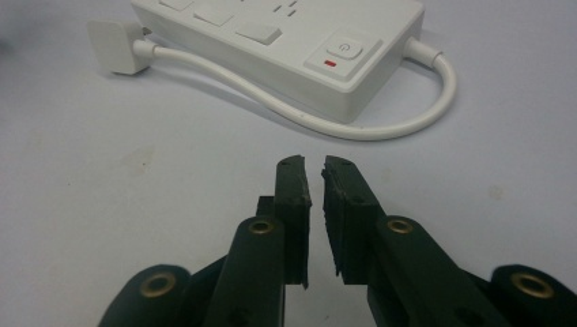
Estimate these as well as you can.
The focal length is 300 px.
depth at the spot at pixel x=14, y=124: 21.7 centimeters
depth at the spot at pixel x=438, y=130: 15.5 centimeters
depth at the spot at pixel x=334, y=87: 15.1 centimeters
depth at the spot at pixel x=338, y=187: 7.8 centimeters
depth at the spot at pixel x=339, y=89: 15.0 centimeters
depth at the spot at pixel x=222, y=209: 15.1 centimeters
